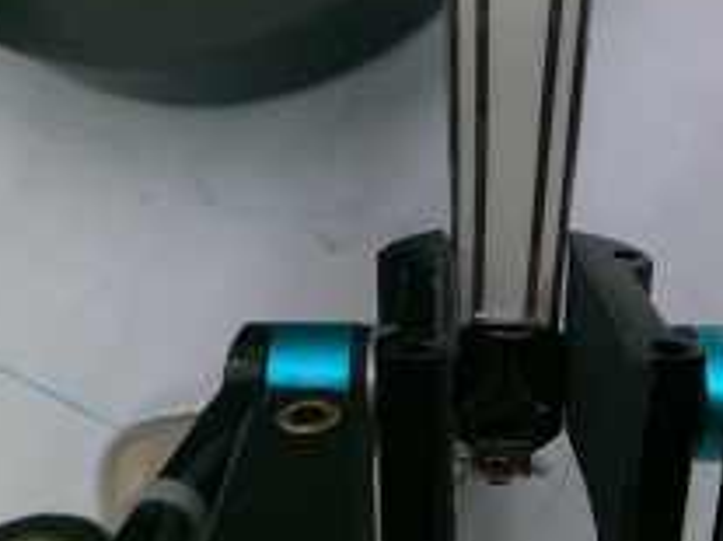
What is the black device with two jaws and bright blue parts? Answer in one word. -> Gripper
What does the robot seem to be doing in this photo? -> Gripping a striped object
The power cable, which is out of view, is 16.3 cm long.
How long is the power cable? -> 16.3 cm
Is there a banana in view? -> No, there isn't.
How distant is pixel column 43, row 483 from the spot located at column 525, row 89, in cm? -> 14.1 centimetres
